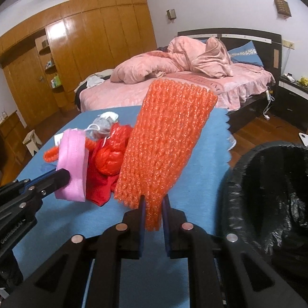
(1) How far away does the wooden wardrobe at column 83, row 47 sit from the point where this was shot?
Solution: 2085 mm
(2) Depth check: which is nearer the camera, the spot at column 206, row 106 or the spot at column 102, row 172?
Solution: the spot at column 206, row 106
(3) The red bag at column 113, row 151 from the wooden wardrobe at column 83, row 47, distance?
Solution: 3149 mm
(4) Which one's further back, the spot at column 264, row 131 or the blue table at column 201, row 170?
Solution: the spot at column 264, row 131
(5) If you measured from the camera, would the spot at column 174, row 254 or the red bag at column 113, row 151 be closer?
Solution: the spot at column 174, row 254
(6) Guess how far the spot at column 232, row 59 is from the lens.
Solution: 1345 mm
(7) From the viewpoint of this shot, is the spot at column 231, row 65 under 600 mm away? (yes/no)
Solution: no
(8) Depth of the spot at column 191, row 227 from the viewer?
Solution: 71 mm
